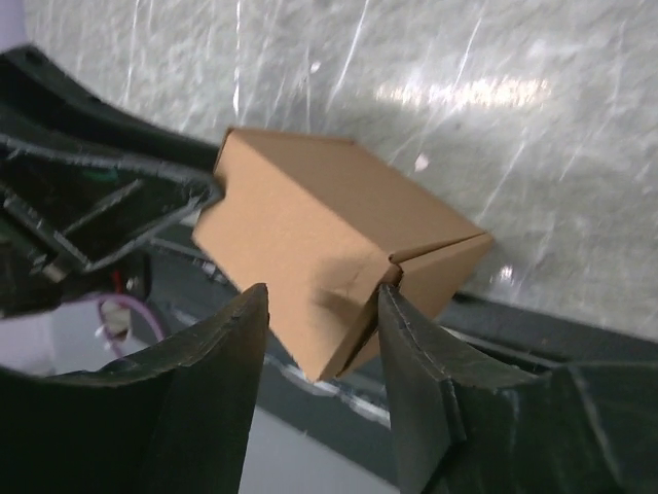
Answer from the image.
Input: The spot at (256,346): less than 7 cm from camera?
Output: no
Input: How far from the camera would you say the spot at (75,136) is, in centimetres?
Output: Estimated at 20.9 cm.
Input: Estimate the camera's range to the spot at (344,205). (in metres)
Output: About 0.168 m.
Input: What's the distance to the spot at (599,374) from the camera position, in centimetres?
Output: Somewhere near 3.3 cm.
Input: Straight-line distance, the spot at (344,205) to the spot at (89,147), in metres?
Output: Estimated: 0.121 m.
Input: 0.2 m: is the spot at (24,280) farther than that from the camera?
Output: yes
